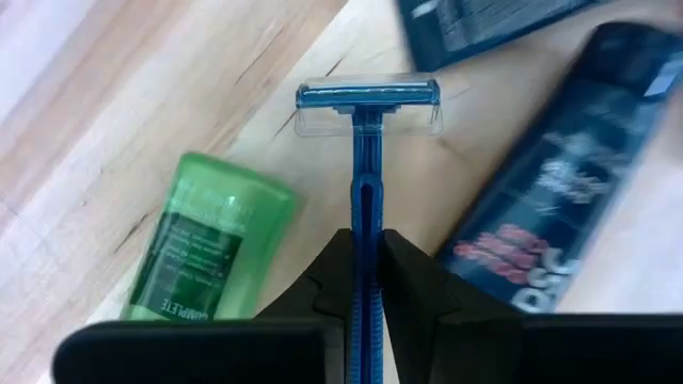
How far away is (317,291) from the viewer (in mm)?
67

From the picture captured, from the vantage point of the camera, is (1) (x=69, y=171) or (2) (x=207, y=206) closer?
(2) (x=207, y=206)

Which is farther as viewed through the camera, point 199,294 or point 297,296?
point 199,294

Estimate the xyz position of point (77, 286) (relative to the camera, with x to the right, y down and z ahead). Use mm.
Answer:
(-93, 34, 122)

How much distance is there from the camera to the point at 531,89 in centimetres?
12.2

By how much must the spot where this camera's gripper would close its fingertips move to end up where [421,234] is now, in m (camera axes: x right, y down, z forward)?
(0.018, -0.003, 0.012)

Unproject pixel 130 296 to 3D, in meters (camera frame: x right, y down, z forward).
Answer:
(-0.060, 0.030, 0.099)

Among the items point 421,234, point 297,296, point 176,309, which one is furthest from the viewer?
point 421,234

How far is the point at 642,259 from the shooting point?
0.120 m

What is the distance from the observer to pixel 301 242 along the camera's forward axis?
12.2 cm

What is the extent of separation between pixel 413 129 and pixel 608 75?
0.057 metres

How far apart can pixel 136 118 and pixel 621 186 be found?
161mm

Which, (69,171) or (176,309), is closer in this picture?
(176,309)

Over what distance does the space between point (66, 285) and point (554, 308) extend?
16.8 centimetres

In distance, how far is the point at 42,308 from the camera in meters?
0.122

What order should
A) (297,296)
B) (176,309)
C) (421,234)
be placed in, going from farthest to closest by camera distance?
(421,234)
(176,309)
(297,296)

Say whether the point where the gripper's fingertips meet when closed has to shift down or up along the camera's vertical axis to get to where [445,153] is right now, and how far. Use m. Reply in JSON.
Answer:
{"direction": "up", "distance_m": 0.032}

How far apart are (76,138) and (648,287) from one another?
0.209 m

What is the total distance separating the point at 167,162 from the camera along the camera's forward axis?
4.85 inches

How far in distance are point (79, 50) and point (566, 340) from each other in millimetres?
162

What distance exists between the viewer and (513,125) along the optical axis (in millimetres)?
122

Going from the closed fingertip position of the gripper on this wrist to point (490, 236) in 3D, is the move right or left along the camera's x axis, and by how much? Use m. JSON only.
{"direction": "right", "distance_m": 0.038}

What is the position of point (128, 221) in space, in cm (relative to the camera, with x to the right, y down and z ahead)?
(-7.5, 1.1, 12.3)

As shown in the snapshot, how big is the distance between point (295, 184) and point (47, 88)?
0.317 feet

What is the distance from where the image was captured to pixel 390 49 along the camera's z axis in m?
0.123

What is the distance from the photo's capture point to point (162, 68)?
0.408 feet

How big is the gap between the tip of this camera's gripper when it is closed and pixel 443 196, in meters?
0.033
